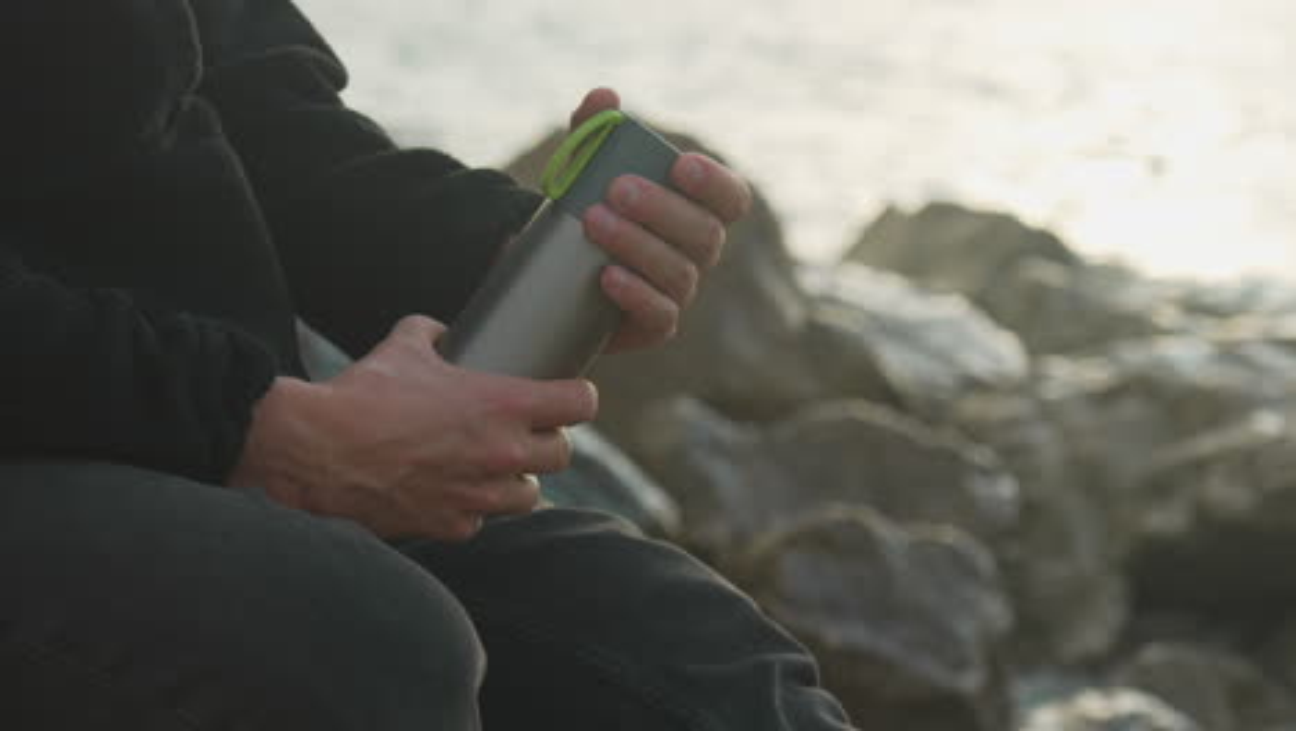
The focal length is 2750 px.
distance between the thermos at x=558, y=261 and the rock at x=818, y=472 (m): 3.19
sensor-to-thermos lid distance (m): 1.33
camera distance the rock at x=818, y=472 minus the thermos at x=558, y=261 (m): 3.17
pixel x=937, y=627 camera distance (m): 3.47
